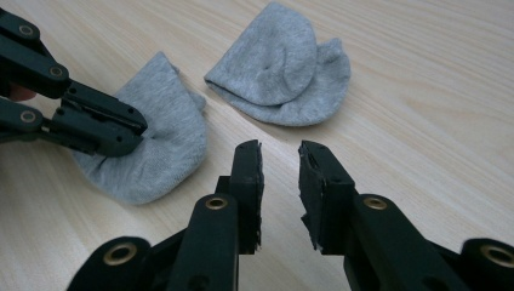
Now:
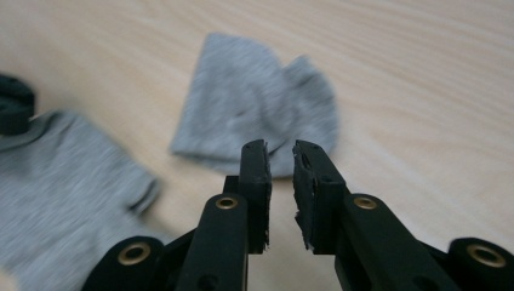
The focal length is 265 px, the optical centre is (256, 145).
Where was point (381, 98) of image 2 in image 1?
[412, 75]
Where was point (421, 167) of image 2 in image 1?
[448, 129]
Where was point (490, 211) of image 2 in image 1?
[508, 165]
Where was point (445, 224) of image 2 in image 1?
[469, 173]
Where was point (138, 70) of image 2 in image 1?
[196, 39]
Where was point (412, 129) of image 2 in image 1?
[440, 100]
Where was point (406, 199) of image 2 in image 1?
[436, 152]
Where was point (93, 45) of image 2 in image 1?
[153, 17]
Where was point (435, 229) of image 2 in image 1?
[461, 176]
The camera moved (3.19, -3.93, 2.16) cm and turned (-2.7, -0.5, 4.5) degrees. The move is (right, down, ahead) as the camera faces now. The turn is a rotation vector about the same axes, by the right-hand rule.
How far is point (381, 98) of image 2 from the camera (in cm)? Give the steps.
Same point in image 1: (412, 75)
Lens distortion: small
Without the rotation = (412, 75) rotated by (2.7, 0.5, -4.5) degrees = (411, 49)
Parallax in y = 49 - 98 = -49 px
Pixels from centre = 49 - 145 = -96 px
Depth = (focal length * move down - pixels from centre * move ahead) / parallax = (265 * (-3.93) - (-96) * 2.16) / (-49) = (-1041.45 - (-207.36)) / (-49) = -834.09 / (-49) = 17.0 cm
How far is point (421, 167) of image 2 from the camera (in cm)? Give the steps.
Same point in image 1: (448, 129)
Lens distortion: small
Without the rotation = (448, 129) rotated by (2.7, 0.5, -4.5) degrees = (450, 101)
Parallax in y = 101 - 167 = -66 px
Pixels from centre = 101 - 145 = -44 px
Depth = (focal length * move down - pixels from centre * move ahead) / parallax = (265 * (-3.93) - (-44) * 2.16) / (-66) = (-1041.45 - (-95.04)) / (-66) = -946.41 / (-66) = 14.3 cm
